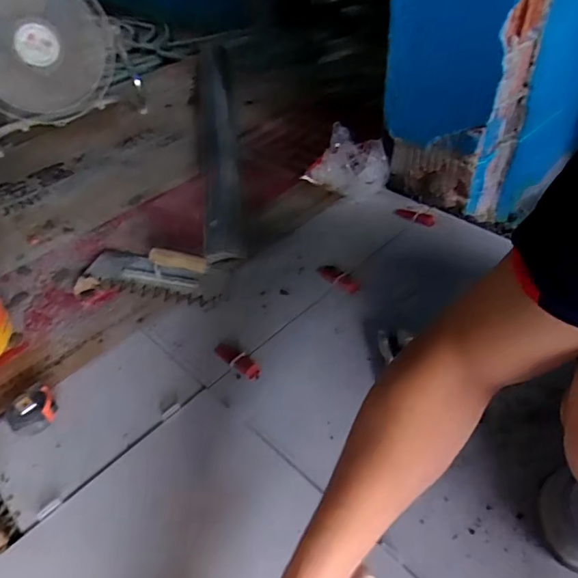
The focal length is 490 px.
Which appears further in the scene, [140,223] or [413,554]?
[140,223]

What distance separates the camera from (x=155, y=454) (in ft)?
2.132

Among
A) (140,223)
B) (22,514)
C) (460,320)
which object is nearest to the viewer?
(460,320)

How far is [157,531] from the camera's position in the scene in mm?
584

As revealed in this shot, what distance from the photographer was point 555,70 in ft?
3.167

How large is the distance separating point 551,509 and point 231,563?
0.372 metres

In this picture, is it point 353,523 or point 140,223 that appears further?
point 140,223

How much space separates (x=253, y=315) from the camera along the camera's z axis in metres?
0.844

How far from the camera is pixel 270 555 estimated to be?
21.95 inches

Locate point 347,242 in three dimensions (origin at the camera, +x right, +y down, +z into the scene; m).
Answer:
(0.116, -0.093, 0.962)

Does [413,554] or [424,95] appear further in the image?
[424,95]

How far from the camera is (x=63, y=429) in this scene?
2.313 feet

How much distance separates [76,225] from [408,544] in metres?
0.890

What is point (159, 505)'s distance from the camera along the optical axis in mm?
603

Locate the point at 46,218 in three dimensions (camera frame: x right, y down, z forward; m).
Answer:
(-0.535, -0.155, 1.074)

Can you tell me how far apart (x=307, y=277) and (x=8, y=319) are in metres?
0.540

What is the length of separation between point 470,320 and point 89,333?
0.671 meters

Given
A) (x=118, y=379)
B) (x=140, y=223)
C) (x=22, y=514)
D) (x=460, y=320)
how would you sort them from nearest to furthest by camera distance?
(x=460, y=320)
(x=22, y=514)
(x=118, y=379)
(x=140, y=223)

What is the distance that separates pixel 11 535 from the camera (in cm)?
60.6

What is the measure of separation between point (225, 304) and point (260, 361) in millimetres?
144

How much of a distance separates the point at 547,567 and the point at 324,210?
0.741m

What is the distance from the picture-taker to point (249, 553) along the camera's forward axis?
560 mm

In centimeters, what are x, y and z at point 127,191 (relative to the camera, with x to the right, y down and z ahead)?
(-37.5, -22.6, 112.9)
